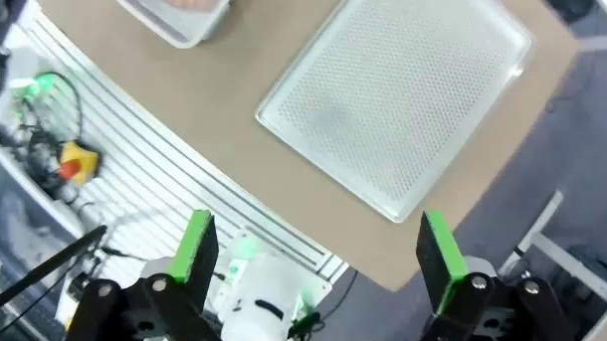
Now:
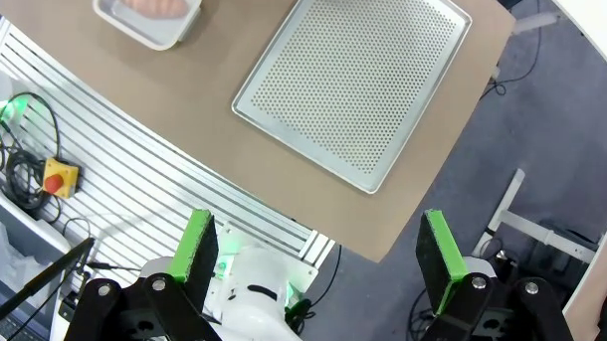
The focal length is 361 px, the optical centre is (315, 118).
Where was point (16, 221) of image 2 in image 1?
[32, 200]
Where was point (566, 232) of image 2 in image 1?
[595, 262]
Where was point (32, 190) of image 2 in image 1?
[51, 170]
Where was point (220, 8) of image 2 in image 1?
[253, 4]
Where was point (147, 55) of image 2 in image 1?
[169, 50]
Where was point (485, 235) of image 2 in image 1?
[513, 254]
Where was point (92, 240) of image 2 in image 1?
[104, 228]
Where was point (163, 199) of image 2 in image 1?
[181, 195]
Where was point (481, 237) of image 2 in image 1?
[509, 256]
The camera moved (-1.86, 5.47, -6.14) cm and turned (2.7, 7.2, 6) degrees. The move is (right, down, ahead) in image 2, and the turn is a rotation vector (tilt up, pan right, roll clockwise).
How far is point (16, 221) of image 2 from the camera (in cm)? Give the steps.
Match in image 1: (32, 200)
Lens distortion: too large to triangulate
Depth ≈ 64.9 cm
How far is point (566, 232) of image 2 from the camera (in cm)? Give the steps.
Match in image 1: (595, 262)
Lens distortion: too large to triangulate
Depth ≈ 168.3 cm
